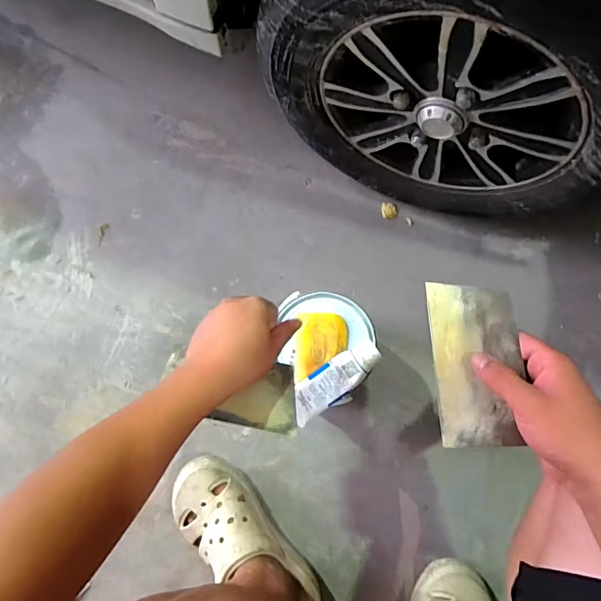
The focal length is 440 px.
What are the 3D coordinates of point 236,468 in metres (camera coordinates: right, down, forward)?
(-0.100, 0.263, 0.694)

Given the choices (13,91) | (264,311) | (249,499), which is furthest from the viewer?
(13,91)

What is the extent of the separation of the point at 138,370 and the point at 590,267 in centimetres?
79.9

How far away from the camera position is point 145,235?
778 millimetres

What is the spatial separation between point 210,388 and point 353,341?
26.2cm

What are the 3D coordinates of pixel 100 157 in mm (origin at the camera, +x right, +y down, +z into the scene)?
(-361, -258, 801)

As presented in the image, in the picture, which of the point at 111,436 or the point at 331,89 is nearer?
the point at 111,436

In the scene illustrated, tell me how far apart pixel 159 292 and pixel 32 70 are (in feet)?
1.634

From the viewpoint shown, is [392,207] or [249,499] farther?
[392,207]

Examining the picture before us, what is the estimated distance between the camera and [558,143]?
51.7cm

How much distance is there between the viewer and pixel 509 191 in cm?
63.8

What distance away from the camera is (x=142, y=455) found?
32.5 cm

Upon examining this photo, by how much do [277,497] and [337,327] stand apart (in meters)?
0.314

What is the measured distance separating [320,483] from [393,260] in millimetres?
392

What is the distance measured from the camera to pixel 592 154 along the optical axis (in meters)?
0.496

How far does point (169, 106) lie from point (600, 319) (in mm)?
841

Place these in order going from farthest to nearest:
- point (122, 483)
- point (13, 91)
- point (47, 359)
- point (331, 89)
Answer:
point (13, 91) > point (47, 359) > point (331, 89) > point (122, 483)

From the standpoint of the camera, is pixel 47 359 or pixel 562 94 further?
pixel 47 359

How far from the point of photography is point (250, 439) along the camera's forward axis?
0.730m

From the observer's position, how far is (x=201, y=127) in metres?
0.805

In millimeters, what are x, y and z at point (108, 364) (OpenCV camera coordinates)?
(-321, 107, 740)

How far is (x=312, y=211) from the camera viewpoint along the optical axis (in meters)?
0.790

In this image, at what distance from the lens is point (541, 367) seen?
36.8 cm
